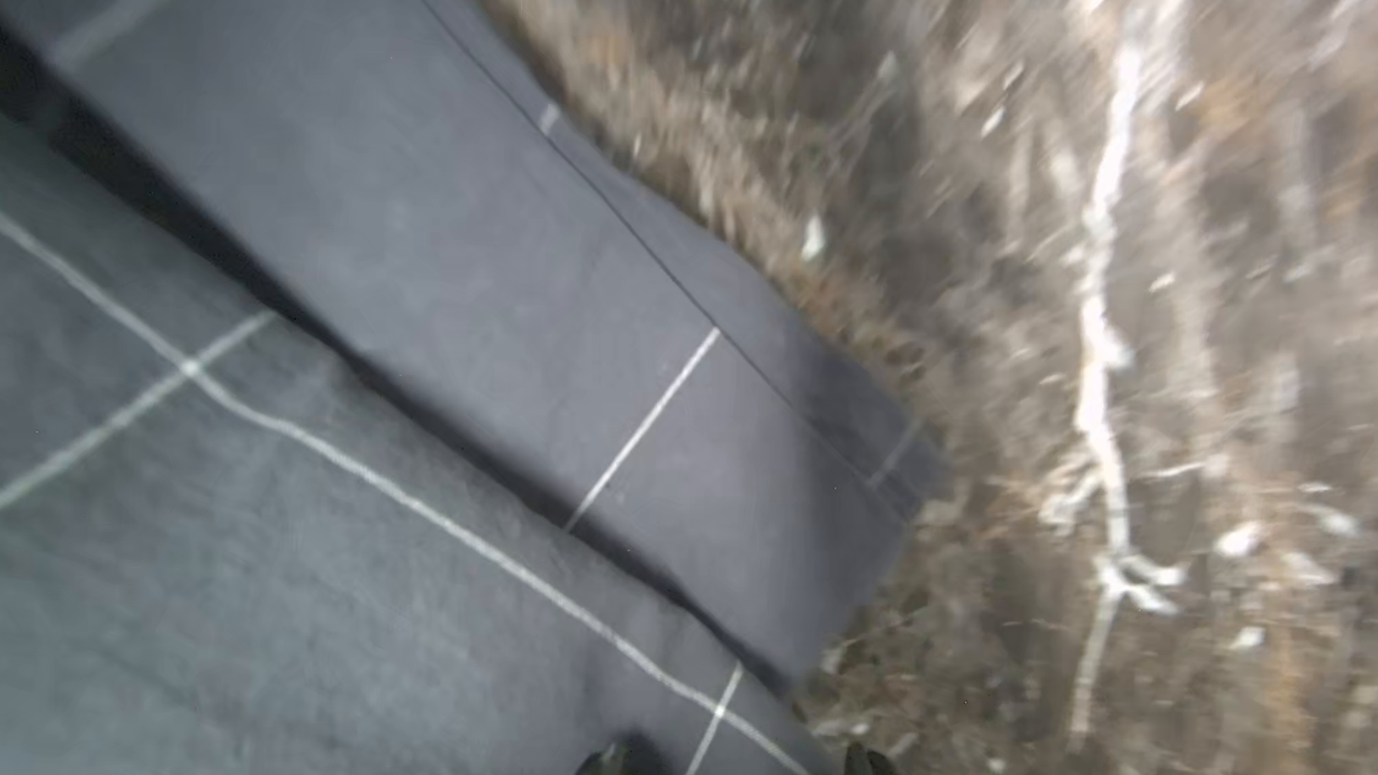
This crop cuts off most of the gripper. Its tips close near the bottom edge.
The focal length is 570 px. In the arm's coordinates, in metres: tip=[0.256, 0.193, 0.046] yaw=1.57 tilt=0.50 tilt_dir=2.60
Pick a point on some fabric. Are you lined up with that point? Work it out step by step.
Fabric: at (300, 67)
Where the gripper would land: (729, 762)
Gap right in the picture ≈ -0.067 m
Gap up in the picture ≈ 0.107 m
Picture right, in the arm's axes = (cos(yaw), sin(yaw)) = (cos(1.57), sin(1.57)) = (0.001, 1.000)
Picture up, in the arm's axes = (-sin(yaw), cos(yaw)) = (-1.000, 0.001)
Move = gap right * picture right + gap up * picture up = -0.067 * (0.001, 1.000) + 0.107 * (-1.000, 0.001) = (-0.107, -0.067) m
New position = tip + move = (0.256, 0.193) + (-0.107, -0.067) = (0.149, 0.126) m
Distance to move = sqrt((-0.107)^2 + (-0.067)^2) = 0.126 m
Lined up (within 0.02 m)? 0.126 >= 0.02, so no
